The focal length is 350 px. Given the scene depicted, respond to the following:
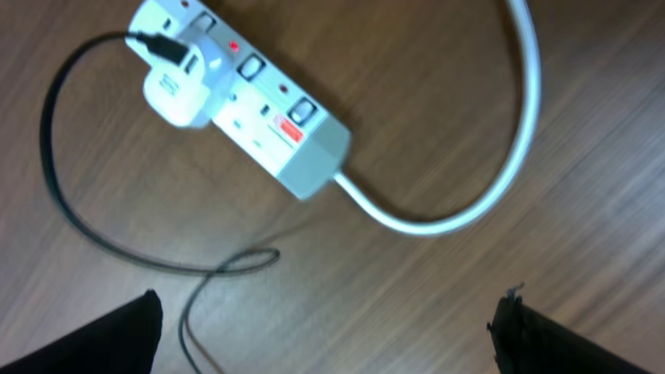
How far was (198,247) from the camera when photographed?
1.040 feet

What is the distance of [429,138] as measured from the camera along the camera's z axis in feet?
0.889

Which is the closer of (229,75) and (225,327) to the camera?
(229,75)

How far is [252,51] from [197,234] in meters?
0.170

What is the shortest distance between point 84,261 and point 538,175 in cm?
42.4

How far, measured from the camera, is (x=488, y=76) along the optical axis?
0.849 feet

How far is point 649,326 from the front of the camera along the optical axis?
25.7 centimetres

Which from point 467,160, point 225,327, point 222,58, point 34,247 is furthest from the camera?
point 34,247

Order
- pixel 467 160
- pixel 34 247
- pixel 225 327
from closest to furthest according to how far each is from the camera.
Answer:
pixel 467 160 < pixel 225 327 < pixel 34 247

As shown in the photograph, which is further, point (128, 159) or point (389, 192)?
point (128, 159)

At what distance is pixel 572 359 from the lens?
66mm

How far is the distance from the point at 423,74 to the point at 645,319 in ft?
0.808

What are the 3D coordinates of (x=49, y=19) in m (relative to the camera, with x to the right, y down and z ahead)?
(-0.271, -0.161, 0.322)

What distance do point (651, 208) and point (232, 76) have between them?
1.053 feet

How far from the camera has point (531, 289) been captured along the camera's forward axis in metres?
0.269

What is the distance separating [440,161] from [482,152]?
0.103ft

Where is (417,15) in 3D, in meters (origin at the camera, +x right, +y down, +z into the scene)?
(0.065, -0.132, 0.264)

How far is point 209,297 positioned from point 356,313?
0.139 m

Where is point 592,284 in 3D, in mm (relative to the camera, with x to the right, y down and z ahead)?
(197, 74, 261)

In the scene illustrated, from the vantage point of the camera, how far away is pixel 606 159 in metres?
0.250

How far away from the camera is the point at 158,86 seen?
0.801 ft

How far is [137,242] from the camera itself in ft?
1.079

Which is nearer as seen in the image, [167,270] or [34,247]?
[167,270]
